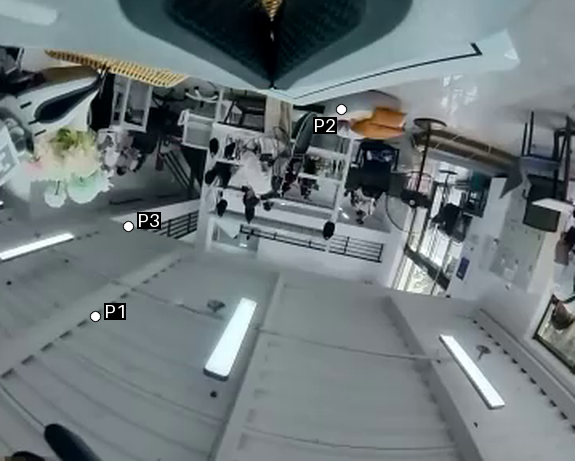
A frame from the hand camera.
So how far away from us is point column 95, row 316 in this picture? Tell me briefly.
Close to 2.27 m.
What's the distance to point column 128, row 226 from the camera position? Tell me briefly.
About 4.06 m from the camera.
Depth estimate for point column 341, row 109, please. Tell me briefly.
Maybe 2.36 m.
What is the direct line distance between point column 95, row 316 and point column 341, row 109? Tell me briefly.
Straight line: 3.62 m.
